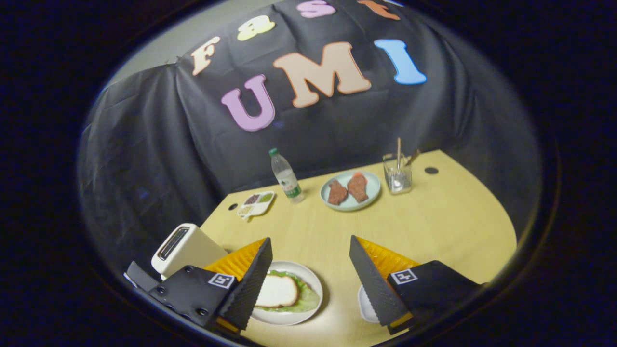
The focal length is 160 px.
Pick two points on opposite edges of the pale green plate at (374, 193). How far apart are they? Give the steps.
Real size ≈ 21.1 cm
Edge pixels: (322, 201), (380, 180)
Size in the image = √((380 − 322)² + (201 − 180)²) = 62 px
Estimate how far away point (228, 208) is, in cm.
72.6
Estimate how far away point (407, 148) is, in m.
0.65
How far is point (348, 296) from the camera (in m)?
0.21
